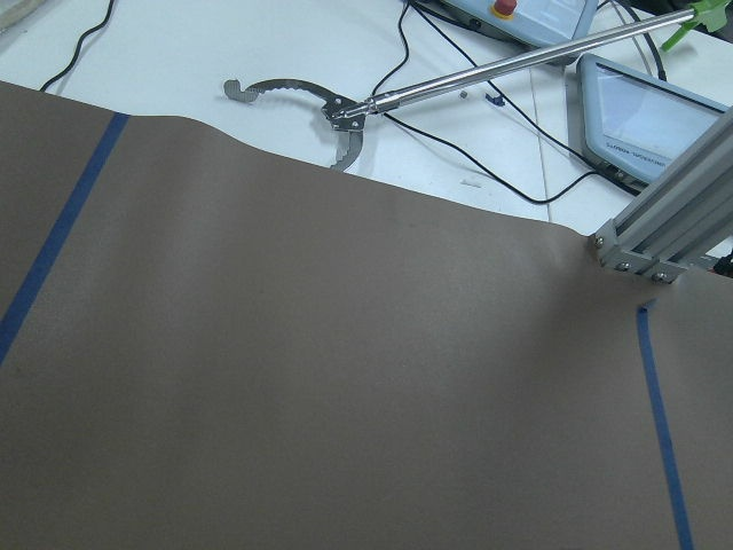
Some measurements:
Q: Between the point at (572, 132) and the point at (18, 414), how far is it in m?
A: roughly 0.673 m
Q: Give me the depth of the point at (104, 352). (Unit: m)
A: Depth: 0.283 m.
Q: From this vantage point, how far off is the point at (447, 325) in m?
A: 0.352 m.
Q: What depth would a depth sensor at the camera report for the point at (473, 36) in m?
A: Depth: 0.759 m.
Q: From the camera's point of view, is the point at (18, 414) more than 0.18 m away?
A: yes
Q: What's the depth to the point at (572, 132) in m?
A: Depth: 0.699 m.
